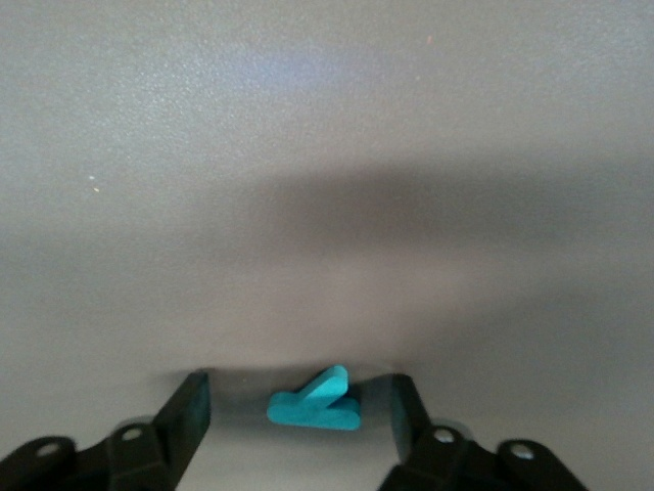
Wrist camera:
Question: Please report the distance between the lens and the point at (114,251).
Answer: Roughly 5.6 in

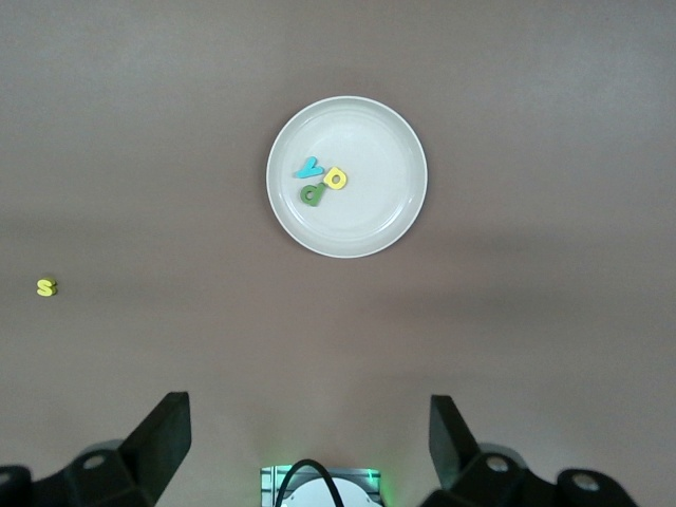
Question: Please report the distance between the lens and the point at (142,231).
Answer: Roughly 21.4 in

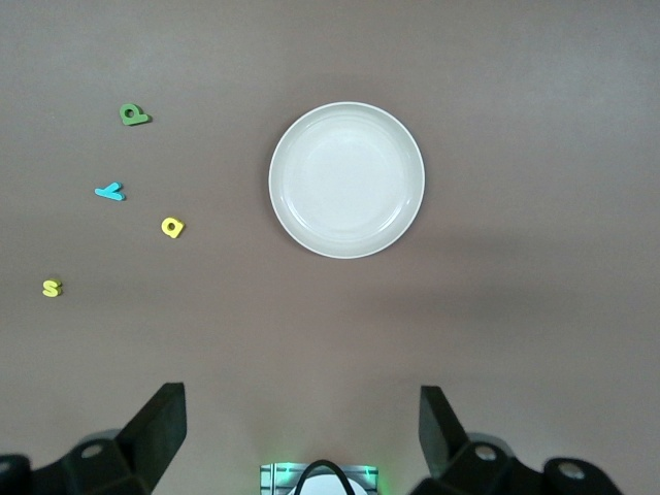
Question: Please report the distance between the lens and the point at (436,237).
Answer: Roughly 21.8 in

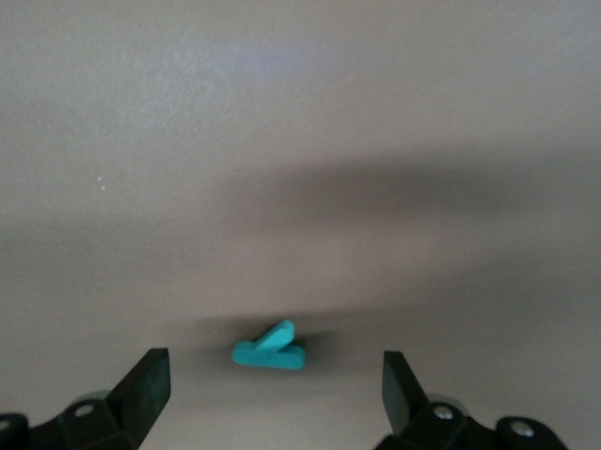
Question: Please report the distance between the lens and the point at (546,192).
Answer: Roughly 6.3 in

